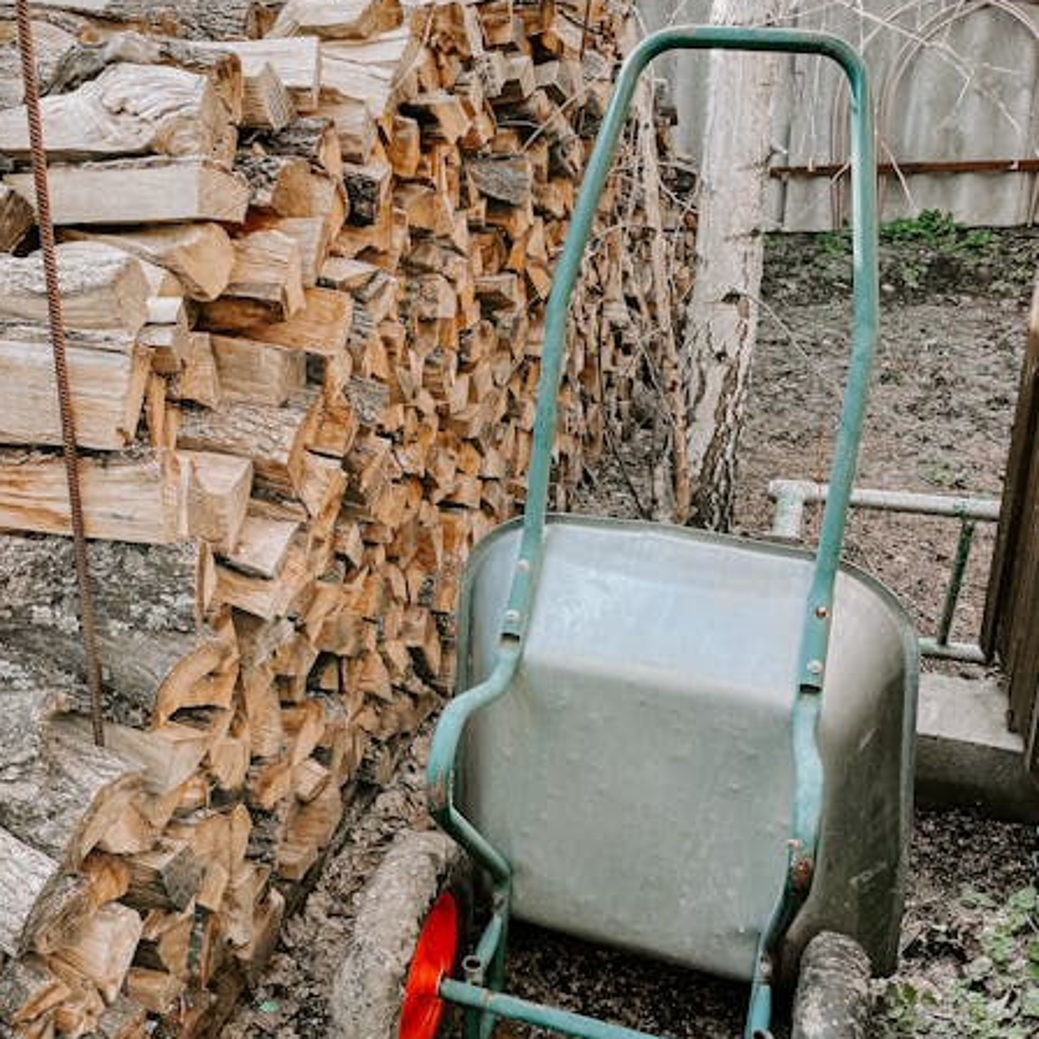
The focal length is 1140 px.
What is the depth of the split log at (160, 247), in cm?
184.0
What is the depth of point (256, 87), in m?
2.041
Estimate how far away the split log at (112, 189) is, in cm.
180.0
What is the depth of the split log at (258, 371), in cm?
204.1
